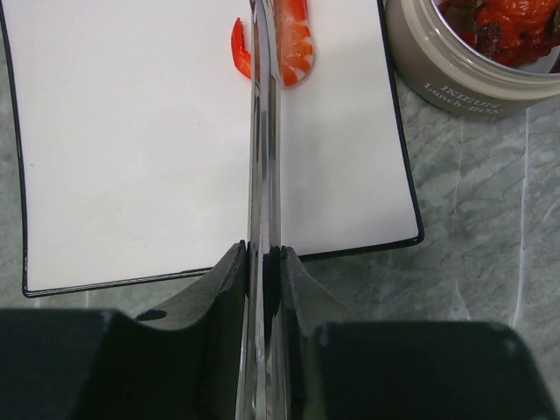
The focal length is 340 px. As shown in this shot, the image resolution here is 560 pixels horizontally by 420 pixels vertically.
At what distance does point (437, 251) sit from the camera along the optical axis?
0.203 m

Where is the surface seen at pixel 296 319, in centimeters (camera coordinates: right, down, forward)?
(0.4, 2.3, 7.2)

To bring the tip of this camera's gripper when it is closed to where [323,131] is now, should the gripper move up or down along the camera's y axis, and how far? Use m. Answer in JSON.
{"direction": "up", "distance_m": 0.063}

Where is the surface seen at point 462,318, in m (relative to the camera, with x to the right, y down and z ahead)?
(0.109, 0.063, 0.201)

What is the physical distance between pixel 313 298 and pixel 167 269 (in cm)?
12.2

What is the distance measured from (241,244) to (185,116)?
92 mm

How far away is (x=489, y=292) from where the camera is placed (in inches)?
7.94

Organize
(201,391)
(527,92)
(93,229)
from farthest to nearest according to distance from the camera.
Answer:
(93,229), (527,92), (201,391)

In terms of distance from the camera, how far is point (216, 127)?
19.5 centimetres

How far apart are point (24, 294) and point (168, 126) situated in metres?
0.116

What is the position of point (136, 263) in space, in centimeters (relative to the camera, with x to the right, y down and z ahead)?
(-7.8, 2.8, 18.6)

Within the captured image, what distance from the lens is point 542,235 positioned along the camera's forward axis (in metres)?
0.203

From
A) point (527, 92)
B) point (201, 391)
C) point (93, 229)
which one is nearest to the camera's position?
point (201, 391)

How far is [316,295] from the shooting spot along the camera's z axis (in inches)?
3.57

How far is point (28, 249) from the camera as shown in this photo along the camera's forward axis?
7.15 inches

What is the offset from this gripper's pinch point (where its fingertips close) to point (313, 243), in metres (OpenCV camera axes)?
(0.025, -0.001, 0.037)

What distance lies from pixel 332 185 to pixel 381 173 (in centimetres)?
2.7

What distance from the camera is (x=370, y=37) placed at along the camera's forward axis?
193mm

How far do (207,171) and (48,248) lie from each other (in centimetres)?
9.5

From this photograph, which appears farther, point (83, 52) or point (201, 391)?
point (83, 52)

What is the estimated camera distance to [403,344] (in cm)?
3.2

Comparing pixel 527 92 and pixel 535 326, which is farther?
pixel 535 326

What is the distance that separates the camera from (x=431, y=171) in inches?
8.07

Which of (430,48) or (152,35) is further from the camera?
(152,35)

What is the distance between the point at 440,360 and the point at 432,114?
205mm

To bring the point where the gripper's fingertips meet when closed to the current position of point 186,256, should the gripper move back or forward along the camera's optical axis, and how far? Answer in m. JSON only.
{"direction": "forward", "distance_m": 0.039}

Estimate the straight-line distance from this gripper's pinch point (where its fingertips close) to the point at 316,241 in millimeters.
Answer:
45
